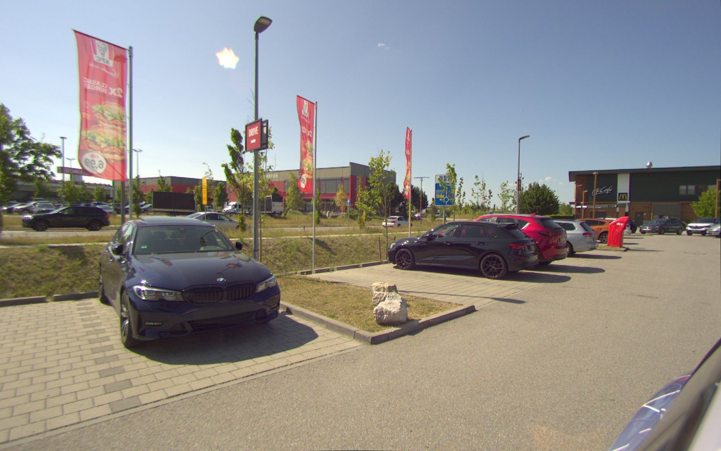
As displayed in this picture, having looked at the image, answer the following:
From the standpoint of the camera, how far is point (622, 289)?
25.8ft

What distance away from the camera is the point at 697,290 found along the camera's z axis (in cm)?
782

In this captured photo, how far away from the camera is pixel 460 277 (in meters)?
9.38

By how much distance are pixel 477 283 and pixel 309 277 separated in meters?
3.91

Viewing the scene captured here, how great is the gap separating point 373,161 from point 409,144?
4.08 m

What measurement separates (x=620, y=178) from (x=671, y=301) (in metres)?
69.7

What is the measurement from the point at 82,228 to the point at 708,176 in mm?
81447

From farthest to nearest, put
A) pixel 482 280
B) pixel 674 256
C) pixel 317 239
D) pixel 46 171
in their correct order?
pixel 317 239 > pixel 674 256 > pixel 46 171 > pixel 482 280

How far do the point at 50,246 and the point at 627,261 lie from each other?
20.9m

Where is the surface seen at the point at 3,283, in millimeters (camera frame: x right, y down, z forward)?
(-10281, 1767, 10894)

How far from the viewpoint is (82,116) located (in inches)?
414

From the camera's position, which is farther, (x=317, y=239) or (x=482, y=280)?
(x=317, y=239)

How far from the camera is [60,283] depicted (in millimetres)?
11653

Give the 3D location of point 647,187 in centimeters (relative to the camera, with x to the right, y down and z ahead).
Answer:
(4840, -534, 6187)

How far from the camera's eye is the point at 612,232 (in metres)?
18.4

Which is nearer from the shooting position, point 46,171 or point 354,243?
point 46,171

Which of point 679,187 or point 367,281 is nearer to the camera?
point 367,281

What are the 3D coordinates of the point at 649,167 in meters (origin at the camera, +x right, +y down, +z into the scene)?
(47.43, -8.29, 60.28)

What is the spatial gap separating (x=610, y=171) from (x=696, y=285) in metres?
66.1

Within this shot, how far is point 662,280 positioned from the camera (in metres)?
9.04

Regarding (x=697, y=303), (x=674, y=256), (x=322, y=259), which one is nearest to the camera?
(x=697, y=303)

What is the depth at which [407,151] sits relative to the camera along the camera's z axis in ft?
69.8

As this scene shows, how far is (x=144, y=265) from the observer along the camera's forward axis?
442cm
